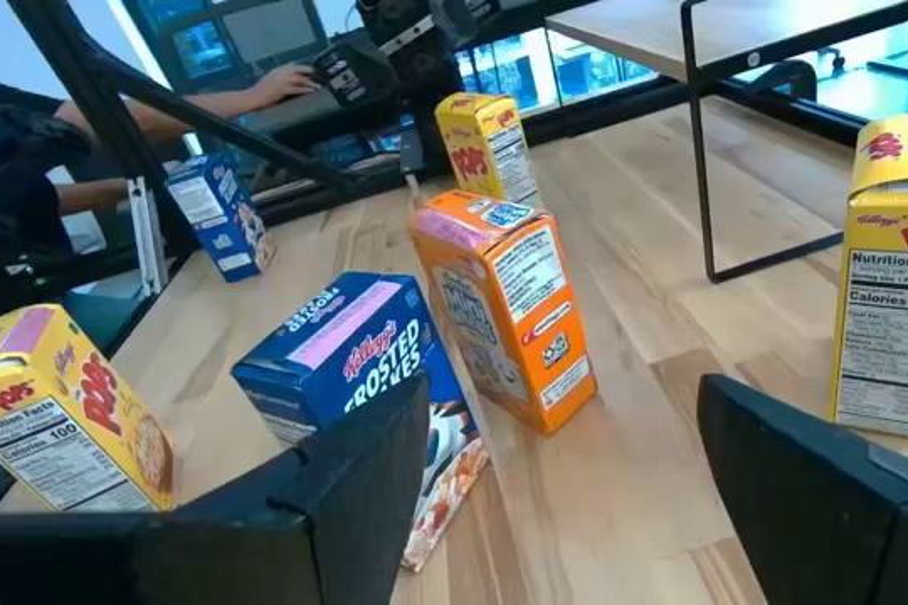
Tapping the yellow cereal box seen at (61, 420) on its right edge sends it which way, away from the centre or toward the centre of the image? Away from the centre
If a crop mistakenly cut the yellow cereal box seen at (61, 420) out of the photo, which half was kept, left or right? Right
